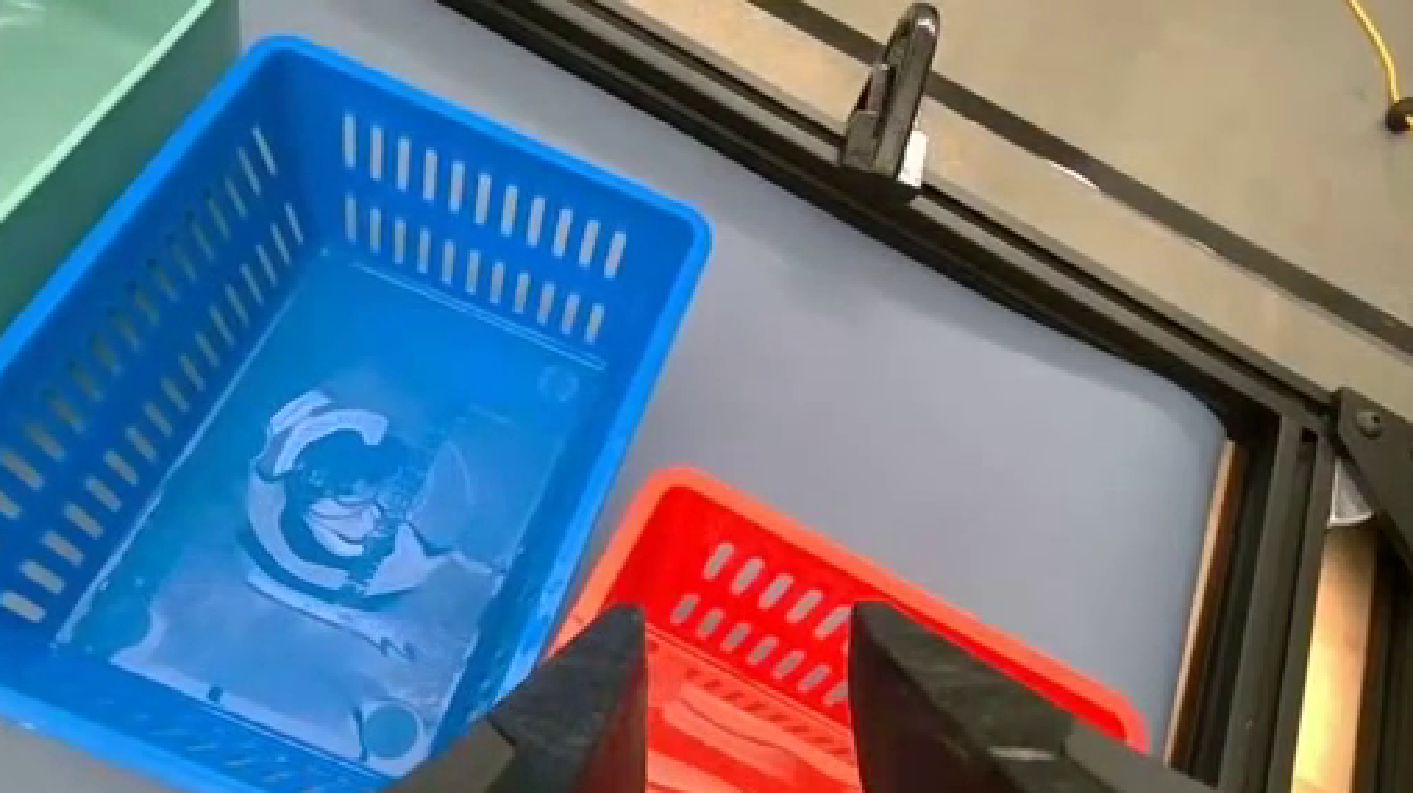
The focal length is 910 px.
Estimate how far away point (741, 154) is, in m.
0.292
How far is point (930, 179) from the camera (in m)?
0.286
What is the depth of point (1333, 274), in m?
1.666
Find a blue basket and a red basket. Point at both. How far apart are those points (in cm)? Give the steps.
Blue basket: pixel (198, 502), depth ≈ 21.3 cm
Red basket: pixel (771, 730), depth ≈ 22.0 cm
Offset across the image ≈ 14.7 cm
Depth offset = 22.0 - 21.3 = 0.7 cm
Distance = √(offset across the image² + depth offset²) = √(14.7² + 0.7²) = 14.7 cm
